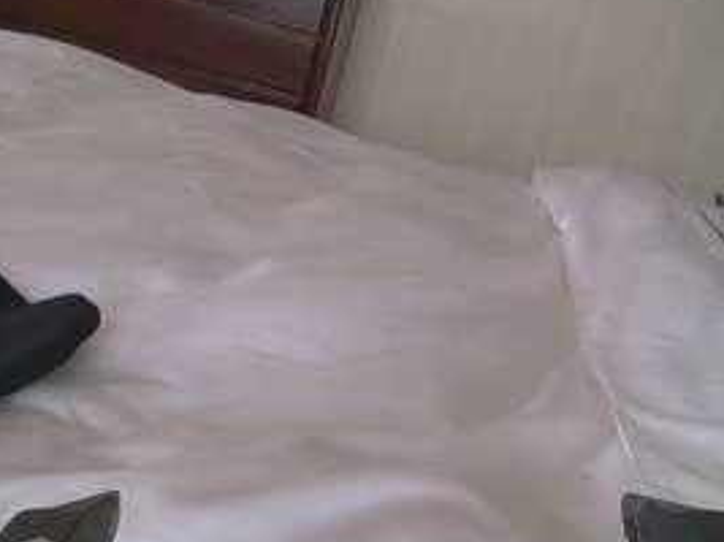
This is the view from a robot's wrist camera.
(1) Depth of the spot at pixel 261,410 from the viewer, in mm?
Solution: Maybe 572 mm.
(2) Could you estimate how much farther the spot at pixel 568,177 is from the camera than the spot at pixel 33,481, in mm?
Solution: It's 1104 mm deeper.
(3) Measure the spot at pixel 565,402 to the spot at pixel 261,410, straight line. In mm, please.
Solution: Best guess: 226 mm.
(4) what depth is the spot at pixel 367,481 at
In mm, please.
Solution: 452 mm, roughly.
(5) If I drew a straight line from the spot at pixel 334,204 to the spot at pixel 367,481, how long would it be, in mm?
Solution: Straight line: 585 mm.
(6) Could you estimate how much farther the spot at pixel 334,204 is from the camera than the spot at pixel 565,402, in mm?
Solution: Estimated 317 mm.
